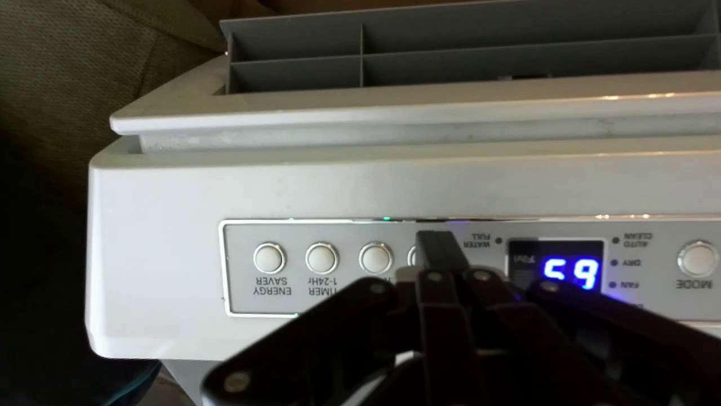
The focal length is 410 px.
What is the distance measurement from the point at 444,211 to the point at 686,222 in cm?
10.0

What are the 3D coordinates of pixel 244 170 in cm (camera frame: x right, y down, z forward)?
(-5.6, -1.7, 19.5)

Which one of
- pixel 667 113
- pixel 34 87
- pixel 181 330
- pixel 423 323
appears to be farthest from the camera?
pixel 34 87

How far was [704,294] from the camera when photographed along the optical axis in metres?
0.179

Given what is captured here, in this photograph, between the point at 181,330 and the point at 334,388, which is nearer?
the point at 334,388

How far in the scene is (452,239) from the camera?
0.517ft

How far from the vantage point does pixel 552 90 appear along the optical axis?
19.1 cm

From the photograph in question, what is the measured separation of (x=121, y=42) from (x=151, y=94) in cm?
11.8

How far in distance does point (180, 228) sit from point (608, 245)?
0.198 metres

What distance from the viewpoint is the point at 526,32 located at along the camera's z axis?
0.235 m

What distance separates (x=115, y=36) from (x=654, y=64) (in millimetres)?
364

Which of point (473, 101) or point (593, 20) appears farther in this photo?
point (593, 20)

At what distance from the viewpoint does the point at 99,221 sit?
0.687 feet

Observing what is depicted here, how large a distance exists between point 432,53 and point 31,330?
31.4cm

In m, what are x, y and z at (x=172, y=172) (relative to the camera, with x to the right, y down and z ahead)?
(-0.092, -0.016, 0.200)

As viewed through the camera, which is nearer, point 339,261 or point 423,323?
point 423,323

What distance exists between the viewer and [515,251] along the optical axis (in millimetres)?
185

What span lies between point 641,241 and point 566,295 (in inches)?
3.50

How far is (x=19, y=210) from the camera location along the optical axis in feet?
0.979

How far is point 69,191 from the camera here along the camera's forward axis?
345 millimetres

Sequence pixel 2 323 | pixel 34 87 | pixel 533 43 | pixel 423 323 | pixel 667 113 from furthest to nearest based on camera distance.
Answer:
pixel 34 87 > pixel 2 323 > pixel 533 43 > pixel 667 113 > pixel 423 323

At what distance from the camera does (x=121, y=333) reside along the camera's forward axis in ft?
0.710

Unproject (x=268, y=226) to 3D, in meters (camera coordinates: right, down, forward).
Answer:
(-0.045, 0.010, 0.197)
